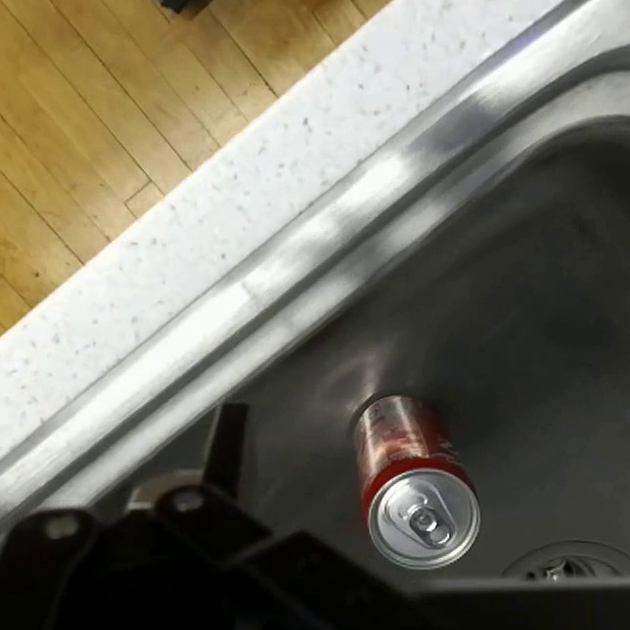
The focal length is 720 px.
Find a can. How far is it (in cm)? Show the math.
Position in the image: (420, 502)
Edges: (362, 503), (458, 462)
Span in the image = √((458 - 362)² + (503 - 462)²) = 104 px
True span ≈ 5.2 cm
Distance = focal length · true span / span in the image = 720 · 5.2 / 104 = 36.0 cm
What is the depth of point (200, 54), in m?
1.09
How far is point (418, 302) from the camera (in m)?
0.42
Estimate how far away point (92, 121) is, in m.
1.12
